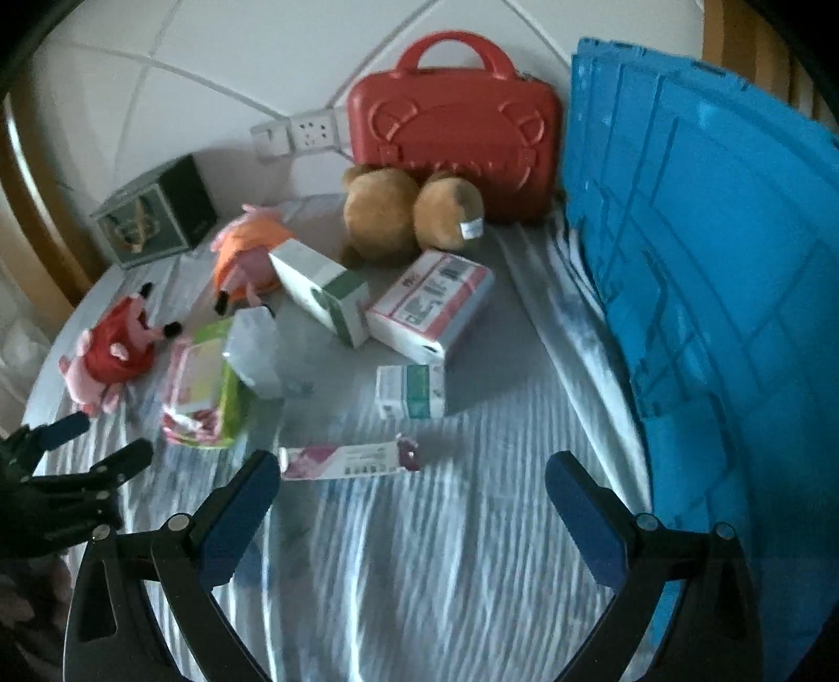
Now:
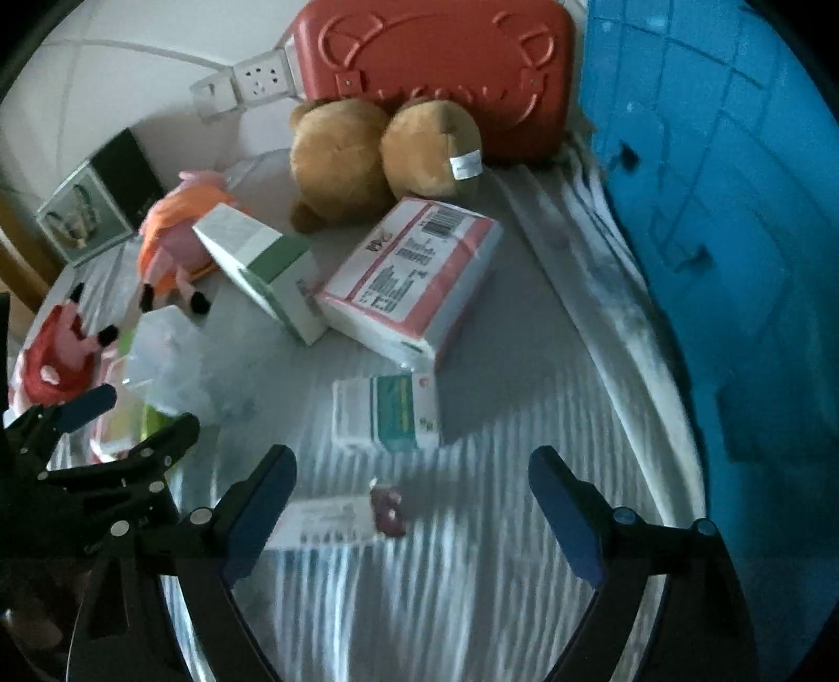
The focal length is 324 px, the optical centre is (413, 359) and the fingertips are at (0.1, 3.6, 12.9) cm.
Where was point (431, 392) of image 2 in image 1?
[441, 376]
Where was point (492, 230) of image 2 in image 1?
[487, 276]
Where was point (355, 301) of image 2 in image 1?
[394, 317]
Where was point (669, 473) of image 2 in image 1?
[613, 447]
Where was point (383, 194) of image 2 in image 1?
[412, 245]
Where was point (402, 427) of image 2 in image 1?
[422, 395]
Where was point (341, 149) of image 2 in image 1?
[384, 210]
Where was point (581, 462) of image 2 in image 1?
[544, 436]
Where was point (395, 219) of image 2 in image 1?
[421, 265]
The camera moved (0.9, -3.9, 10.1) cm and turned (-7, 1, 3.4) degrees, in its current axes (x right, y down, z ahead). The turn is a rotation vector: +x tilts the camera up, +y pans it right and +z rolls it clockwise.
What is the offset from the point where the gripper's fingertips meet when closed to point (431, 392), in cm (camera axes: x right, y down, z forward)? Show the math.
Match in image 1: (441, 376)
Lens distortion: small
Corrected for the turn = (441, 376) rotated by (7, -1, -3.4) degrees = (435, 335)
Parallax in y = 335 - 392 = -57 px
Pixels from centre = 335 - 359 = -24 px
Depth = (focal length · move down - pixels from centre · move ahead) / parallax = (324 · (-3.9) - (-24) · 10.1) / (-57) = (-1263.6 - (-242.4)) / (-57) = -1021.2 / (-57) = 17.9 cm
Right of the camera = (x - centre x) · depth / focal length = (431 - 413) · 17.9 / 324 = 1.0 cm
Down from the camera = (y - centre y) · depth / focal length = (392 - 359) · 17.9 / 324 = 1.8 cm
Offset = (right, down, depth) - fingertips = (1.0, 1.8, 17.9) - (0.1, 3.6, 12.9) = (0.9, -1.8, 5.0) cm
Between the fingers? no
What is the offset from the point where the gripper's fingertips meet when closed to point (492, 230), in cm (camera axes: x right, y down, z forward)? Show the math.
Match in image 1: (487, 276)
Lens distortion: too large to triangulate
Depth ≈ 21.4 cm
Right of the camera ≈ 5.6 cm
Down from the camera ≈ -9.3 cm
Offset = (right, down, depth) - fingertips = (5.6, -9.3, 21.4) - (0.1, 3.6, 12.9) = (5.5, -12.9, 8.5) cm
Between the fingers? no
